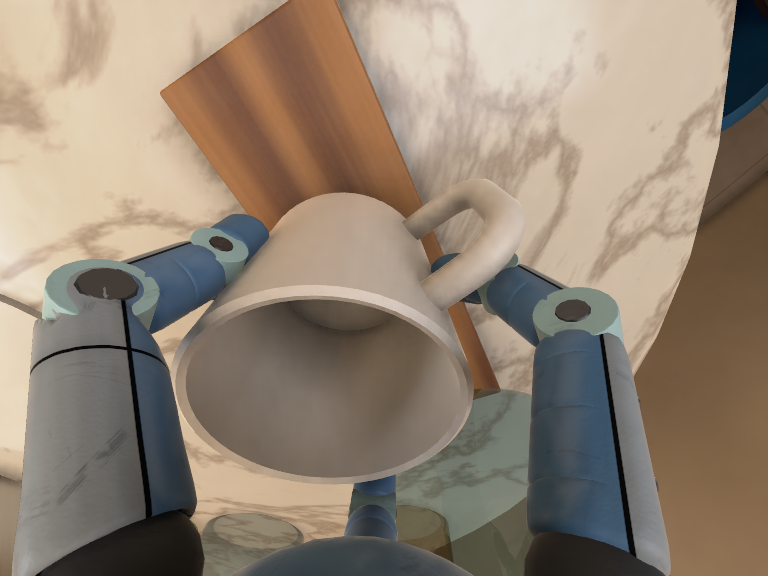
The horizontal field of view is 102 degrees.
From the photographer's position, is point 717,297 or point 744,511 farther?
point 717,297

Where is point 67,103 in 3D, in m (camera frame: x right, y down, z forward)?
(-0.182, -0.106, 0.178)

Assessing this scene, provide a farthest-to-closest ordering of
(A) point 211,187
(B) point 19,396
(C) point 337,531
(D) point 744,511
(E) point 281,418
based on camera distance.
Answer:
1. (D) point 744,511
2. (C) point 337,531
3. (B) point 19,396
4. (A) point 211,187
5. (E) point 281,418

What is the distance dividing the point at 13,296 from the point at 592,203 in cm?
44.3

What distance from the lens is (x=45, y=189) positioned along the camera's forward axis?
20.4cm

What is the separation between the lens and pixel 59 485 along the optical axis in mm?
41

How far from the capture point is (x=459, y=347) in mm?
84

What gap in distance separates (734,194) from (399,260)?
55.90 inches

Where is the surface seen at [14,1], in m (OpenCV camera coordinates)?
(-0.185, -0.143, 0.155)

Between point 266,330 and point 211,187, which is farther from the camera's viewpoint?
point 211,187

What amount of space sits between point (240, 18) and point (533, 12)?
0.486 feet

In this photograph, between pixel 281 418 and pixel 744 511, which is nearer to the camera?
pixel 281 418

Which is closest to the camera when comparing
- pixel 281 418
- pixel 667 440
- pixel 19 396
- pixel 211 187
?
pixel 281 418

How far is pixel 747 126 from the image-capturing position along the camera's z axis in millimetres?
868

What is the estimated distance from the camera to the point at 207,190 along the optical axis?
0.204 m

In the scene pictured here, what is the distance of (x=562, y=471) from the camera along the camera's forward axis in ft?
0.163

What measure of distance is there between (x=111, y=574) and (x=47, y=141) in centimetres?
26.1

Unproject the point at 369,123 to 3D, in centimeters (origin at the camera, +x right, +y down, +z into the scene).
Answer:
(-0.8, -8.7, 16.5)

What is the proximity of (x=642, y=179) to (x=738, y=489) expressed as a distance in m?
0.948

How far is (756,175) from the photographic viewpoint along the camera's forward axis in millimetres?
936

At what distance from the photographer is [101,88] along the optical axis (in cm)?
17.4

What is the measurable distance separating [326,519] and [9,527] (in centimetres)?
38.2

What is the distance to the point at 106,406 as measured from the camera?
4.8 centimetres
